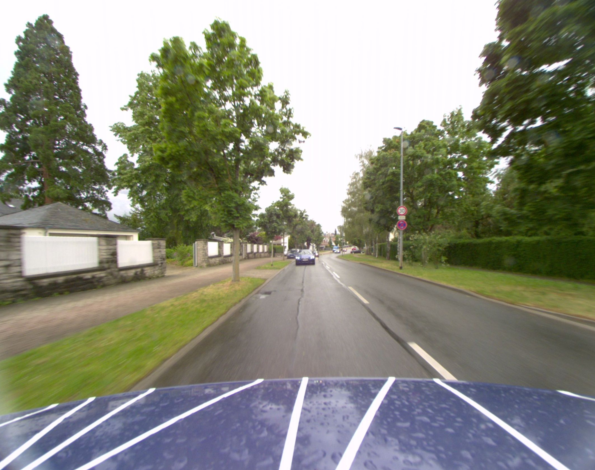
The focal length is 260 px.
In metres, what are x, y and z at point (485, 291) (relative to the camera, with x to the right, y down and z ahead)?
(6.43, 1.94, 8.41)

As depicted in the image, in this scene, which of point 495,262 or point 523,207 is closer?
point 523,207

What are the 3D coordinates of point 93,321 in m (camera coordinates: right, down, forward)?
(-4.40, 1.88, 5.57)

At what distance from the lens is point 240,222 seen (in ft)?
32.9

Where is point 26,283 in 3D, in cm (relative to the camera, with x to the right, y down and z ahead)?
(-706, 129, 686)

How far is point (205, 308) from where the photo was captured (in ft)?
22.1

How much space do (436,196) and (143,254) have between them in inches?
689

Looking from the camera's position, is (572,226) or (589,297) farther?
(589,297)

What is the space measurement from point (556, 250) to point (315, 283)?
1327 cm

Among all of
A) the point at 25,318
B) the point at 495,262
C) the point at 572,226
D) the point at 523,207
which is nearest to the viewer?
the point at 25,318

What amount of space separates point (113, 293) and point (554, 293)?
15028mm

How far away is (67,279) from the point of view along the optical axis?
7945 mm

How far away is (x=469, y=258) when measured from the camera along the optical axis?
825 inches

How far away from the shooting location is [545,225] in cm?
792

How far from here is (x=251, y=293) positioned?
29.8ft

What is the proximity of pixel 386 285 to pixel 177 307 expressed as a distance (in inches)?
315

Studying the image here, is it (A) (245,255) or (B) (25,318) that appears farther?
(A) (245,255)

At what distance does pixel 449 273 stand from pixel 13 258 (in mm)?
18929

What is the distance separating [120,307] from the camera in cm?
683

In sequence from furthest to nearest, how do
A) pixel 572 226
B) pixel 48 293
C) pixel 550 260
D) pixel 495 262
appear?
pixel 495 262, pixel 550 260, pixel 48 293, pixel 572 226

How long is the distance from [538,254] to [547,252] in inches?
26.0

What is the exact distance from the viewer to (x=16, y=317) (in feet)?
19.0

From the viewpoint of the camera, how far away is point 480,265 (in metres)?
19.5
